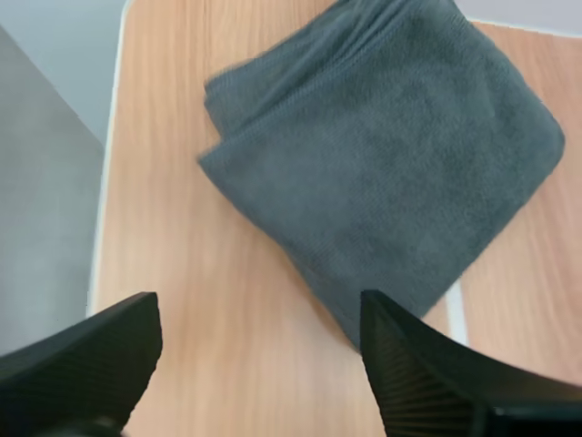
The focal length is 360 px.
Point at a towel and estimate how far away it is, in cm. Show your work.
Position in the image: (391, 173)
Opposite edges: (288, 38), (477, 255)
Apparent span = √((477 - 288)² + (255 - 38)²) = 288 px
Actual span ≈ 20.3 cm
Depth = focal length × actual span / apparent span = 360 × 20.3 / 288 = 25.4 cm
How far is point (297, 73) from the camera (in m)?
0.24
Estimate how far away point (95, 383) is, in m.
0.08
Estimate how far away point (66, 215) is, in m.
0.75
